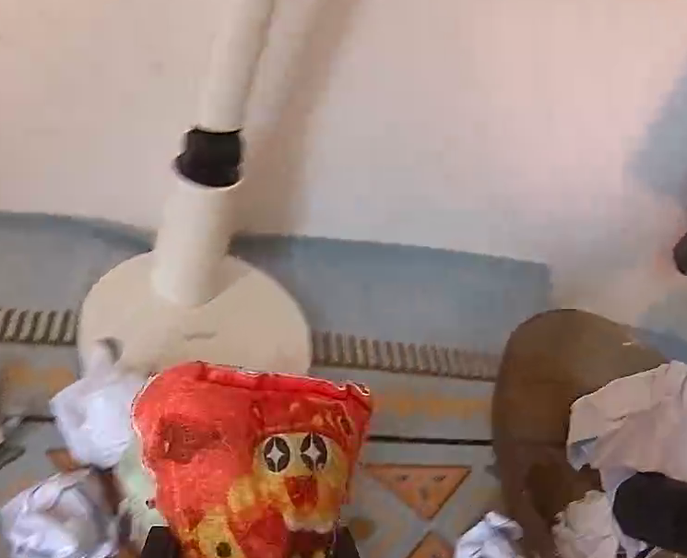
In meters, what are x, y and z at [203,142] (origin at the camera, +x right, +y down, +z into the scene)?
(-0.075, -0.078, 0.304)

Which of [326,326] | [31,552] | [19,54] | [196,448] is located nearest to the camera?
[196,448]

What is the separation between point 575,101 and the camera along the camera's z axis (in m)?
0.40

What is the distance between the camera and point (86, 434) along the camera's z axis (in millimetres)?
259

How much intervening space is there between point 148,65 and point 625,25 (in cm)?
33.5

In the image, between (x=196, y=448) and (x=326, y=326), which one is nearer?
(x=196, y=448)

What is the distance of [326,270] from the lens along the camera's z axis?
1.525ft

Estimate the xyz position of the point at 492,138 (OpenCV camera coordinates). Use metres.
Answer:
(0.116, -0.110, 0.418)

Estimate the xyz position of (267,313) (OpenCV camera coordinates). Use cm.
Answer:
(-5.3, 2.4, 39.4)

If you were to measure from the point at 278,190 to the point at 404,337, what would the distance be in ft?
0.49

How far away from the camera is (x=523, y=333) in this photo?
0.40 m

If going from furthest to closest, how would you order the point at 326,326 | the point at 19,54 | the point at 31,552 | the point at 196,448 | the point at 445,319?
1. the point at 445,319
2. the point at 326,326
3. the point at 19,54
4. the point at 31,552
5. the point at 196,448

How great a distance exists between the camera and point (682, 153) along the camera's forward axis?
443 mm

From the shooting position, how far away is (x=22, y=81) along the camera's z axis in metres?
0.32

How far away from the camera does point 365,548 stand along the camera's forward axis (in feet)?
1.01

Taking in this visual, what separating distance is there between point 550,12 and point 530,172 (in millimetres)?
140

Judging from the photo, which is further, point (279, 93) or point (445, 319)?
point (445, 319)

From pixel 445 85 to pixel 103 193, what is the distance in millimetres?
257

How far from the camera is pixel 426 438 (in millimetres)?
385

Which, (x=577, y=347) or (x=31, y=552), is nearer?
(x=31, y=552)

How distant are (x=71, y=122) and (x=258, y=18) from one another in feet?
0.55

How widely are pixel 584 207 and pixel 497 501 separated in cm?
26.9

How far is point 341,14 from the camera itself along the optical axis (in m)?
0.34
